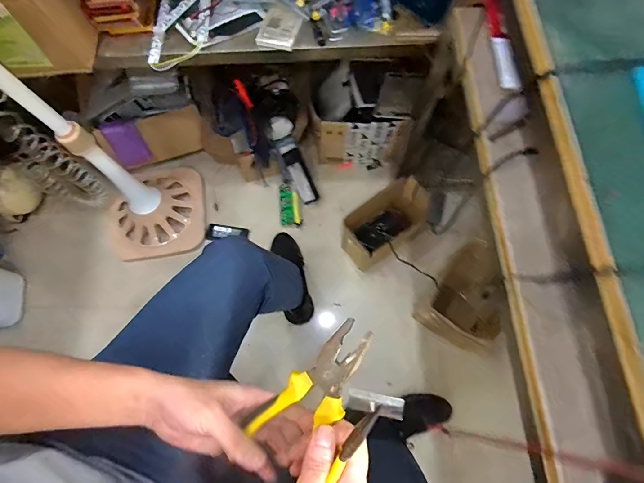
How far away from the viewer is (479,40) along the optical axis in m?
0.52

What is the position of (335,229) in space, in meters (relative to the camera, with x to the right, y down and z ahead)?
(0.041, -0.037, 1.078)

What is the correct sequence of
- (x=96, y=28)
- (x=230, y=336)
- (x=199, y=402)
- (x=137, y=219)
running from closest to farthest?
(x=199, y=402), (x=230, y=336), (x=96, y=28), (x=137, y=219)

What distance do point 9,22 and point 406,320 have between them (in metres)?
1.03

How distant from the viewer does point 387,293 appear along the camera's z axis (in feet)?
3.45

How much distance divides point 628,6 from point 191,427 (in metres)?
0.58

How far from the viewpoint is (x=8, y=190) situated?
3.118ft

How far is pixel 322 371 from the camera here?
315mm

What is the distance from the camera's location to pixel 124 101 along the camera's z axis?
99.4 cm

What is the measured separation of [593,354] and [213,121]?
40.17 inches

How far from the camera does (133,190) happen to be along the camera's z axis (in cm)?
96.7

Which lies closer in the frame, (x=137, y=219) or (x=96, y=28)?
(x=96, y=28)

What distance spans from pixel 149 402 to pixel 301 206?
78.4cm

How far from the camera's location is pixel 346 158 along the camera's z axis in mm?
1141

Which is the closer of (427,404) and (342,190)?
(427,404)

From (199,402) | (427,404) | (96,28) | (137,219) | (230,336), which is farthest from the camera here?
(137,219)

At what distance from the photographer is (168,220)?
103.0 cm

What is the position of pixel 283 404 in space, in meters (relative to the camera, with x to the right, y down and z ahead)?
(-0.035, 0.148, 0.317)

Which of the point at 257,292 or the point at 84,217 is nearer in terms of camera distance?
the point at 257,292

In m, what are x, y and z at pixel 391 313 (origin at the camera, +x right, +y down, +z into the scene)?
(0.203, 0.211, 1.036)

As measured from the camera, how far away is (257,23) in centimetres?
66.3

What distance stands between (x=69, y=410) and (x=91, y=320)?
0.82m

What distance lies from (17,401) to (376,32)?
73.6cm
